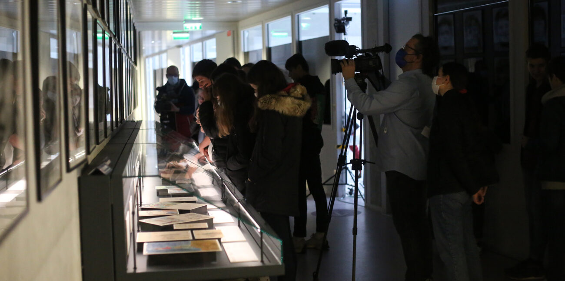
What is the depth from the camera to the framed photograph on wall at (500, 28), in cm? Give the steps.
Edges: (500, 7), (501, 51)
Actual size across the view ≈ 35.8 cm
Size in pixels = √((501 - 500)² + (51 - 7)²) = 44 px
Focal length ≈ 560 px
Distance from the camera = focal length × actual size / size in pixels = 560 × 35.8 / 44 = 455.6 cm
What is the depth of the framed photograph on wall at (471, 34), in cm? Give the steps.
Edges: (472, 11), (473, 52)
Actual size across the view ≈ 35.8 cm
Size in pixels = √((473 - 472)² + (52 - 11)²) = 41 px
Distance from the camera = focal length × actual size / size in pixels = 560 × 35.8 / 41 = 489.0 cm
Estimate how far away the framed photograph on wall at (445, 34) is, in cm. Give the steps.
Edges: (444, 15), (446, 55)
Actual size across the view ≈ 37.5 cm
Size in pixels = √((446 - 444)² + (55 - 15)²) = 40 px
Distance from the camera = focal length × actual size / size in pixels = 560 × 37.5 / 40 = 525.0 cm
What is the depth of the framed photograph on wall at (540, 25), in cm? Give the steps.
Edges: (544, 0), (545, 45)
Actual size across the view ≈ 33.9 cm
Size in pixels = √((545 - 544)² + (45 - 0)²) = 45 px
Distance from the camera = focal length × actual size / size in pixels = 560 × 33.9 / 45 = 421.9 cm
